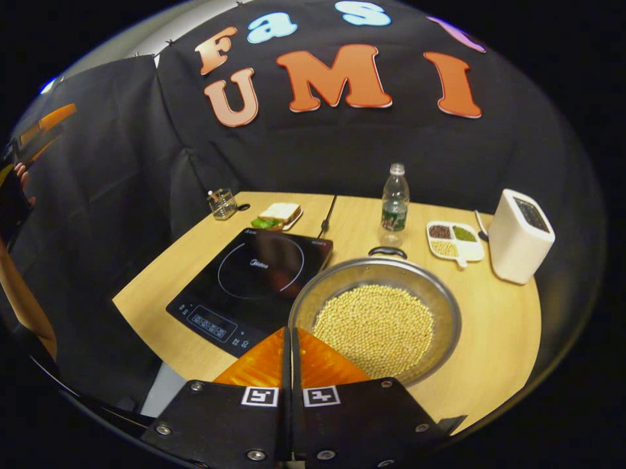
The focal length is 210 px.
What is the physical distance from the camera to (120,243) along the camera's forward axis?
65.3 centimetres

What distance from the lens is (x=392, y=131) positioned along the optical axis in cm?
58.0

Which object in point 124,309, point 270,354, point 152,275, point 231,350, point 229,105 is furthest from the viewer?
point 229,105

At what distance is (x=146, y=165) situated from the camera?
753 mm

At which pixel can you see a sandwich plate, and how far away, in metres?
(277, 215), 0.586 metres

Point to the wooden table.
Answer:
(496, 338)

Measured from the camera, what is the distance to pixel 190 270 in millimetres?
470

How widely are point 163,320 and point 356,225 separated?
577 millimetres

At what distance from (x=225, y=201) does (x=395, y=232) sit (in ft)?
1.794

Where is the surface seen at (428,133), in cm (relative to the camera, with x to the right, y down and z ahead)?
(39.4, -37.7, 53.4)

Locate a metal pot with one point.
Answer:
(447, 296)

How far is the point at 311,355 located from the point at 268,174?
845mm

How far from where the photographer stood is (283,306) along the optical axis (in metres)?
0.326

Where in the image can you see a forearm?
[10,280]

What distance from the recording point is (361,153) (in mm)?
671

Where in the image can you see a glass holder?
(222, 203)

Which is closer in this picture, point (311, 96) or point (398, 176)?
point (398, 176)

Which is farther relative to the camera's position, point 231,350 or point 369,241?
point 369,241

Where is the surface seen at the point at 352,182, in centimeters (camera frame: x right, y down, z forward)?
(15.3, -22.5, 75.7)

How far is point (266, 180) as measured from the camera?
859mm

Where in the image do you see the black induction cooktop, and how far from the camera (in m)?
(255, 277), 0.386 m

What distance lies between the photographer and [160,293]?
399mm

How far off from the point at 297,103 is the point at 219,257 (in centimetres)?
61.5
